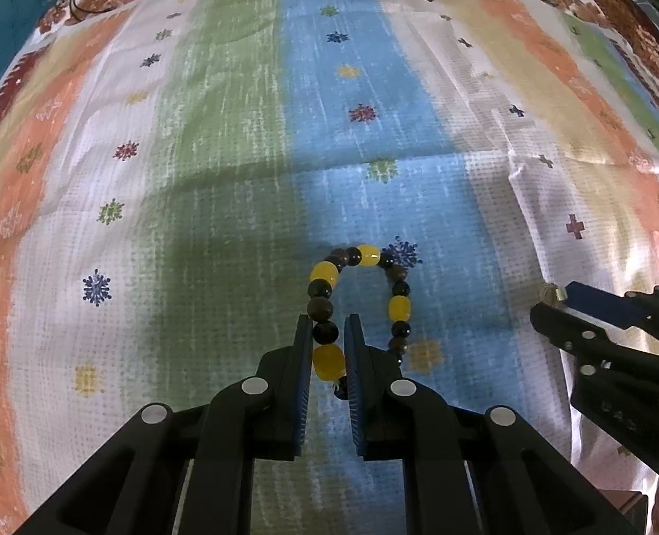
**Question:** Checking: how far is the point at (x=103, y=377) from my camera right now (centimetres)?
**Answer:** 14.5 cm.

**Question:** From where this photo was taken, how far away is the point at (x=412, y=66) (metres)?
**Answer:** 0.248 m.

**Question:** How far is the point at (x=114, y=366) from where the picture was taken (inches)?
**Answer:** 5.9 in.

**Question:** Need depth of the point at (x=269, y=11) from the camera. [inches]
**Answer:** 11.0 in.

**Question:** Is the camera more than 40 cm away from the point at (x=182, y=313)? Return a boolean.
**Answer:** False

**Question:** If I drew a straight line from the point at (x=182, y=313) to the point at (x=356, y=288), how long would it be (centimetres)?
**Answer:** 9.8 cm.

